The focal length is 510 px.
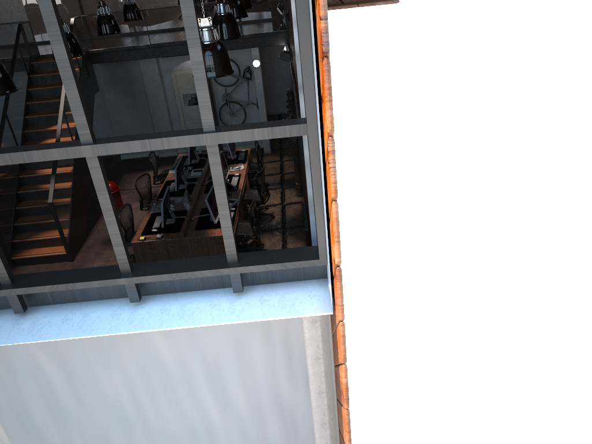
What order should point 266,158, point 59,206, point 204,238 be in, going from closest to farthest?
point 204,238 → point 59,206 → point 266,158

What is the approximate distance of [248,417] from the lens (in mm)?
4079

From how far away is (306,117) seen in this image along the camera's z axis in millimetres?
2513

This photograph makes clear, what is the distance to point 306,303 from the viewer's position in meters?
2.97

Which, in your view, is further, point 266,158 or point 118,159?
point 118,159

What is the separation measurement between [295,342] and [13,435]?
2.41 metres

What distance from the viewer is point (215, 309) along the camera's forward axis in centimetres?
300

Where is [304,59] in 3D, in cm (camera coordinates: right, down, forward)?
(4, -75, 238)

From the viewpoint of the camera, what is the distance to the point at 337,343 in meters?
3.01

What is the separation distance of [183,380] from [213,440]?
702mm

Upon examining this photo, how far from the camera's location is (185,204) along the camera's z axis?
387 inches

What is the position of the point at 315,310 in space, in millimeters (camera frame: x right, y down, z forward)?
(110, 503, 2906)

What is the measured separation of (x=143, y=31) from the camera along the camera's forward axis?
453 inches

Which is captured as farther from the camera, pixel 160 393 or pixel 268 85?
pixel 268 85

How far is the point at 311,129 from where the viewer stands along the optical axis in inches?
100

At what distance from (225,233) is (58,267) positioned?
7935mm

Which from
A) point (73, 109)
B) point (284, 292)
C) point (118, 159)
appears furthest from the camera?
point (118, 159)

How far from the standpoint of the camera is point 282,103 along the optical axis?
16829 mm

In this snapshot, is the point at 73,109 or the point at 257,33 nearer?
the point at 73,109

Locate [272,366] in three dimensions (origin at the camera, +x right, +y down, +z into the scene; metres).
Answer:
(-0.18, 1.08, 3.83)

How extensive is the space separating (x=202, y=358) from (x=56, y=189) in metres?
7.01

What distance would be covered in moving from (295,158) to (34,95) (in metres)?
5.82

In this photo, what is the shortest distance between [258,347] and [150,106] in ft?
37.2
